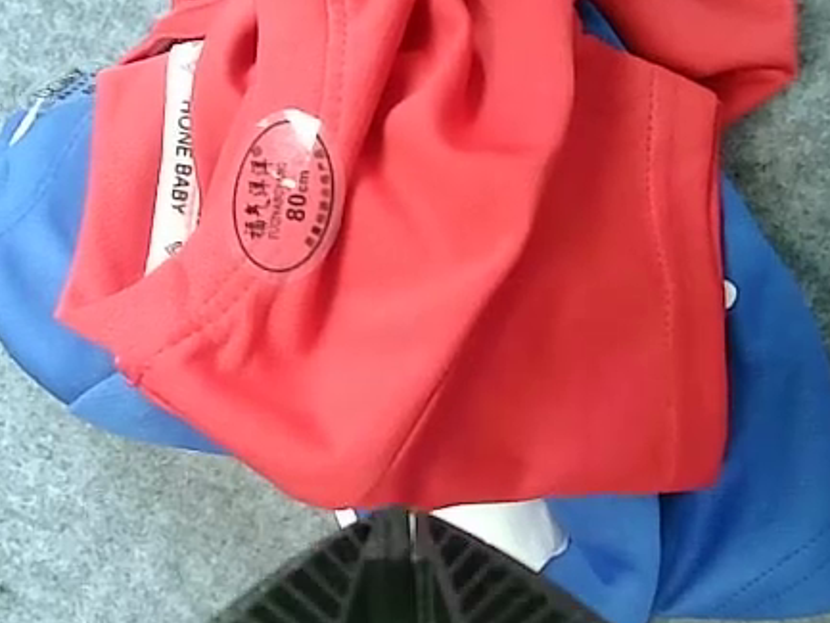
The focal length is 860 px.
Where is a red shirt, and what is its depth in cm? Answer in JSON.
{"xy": [464, 207], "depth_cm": 18.0}
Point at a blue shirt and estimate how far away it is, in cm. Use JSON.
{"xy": [752, 497], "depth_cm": 23.1}
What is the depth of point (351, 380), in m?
0.18
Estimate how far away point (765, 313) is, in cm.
22.7
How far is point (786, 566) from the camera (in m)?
0.23
